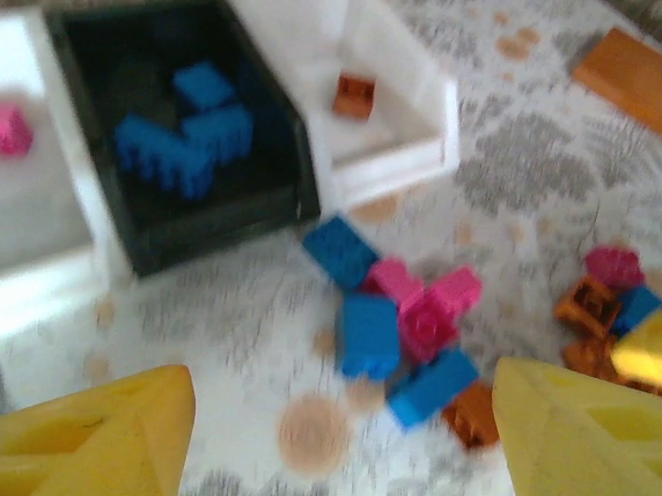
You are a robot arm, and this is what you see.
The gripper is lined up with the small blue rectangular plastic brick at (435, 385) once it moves 5.4 cm to the right and 12.1 cm down.
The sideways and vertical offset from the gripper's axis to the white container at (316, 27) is 1.9 cm to the left and 5.2 cm up.
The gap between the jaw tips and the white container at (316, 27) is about 36.1 cm.
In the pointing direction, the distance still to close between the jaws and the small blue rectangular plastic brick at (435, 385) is 11.6 cm.
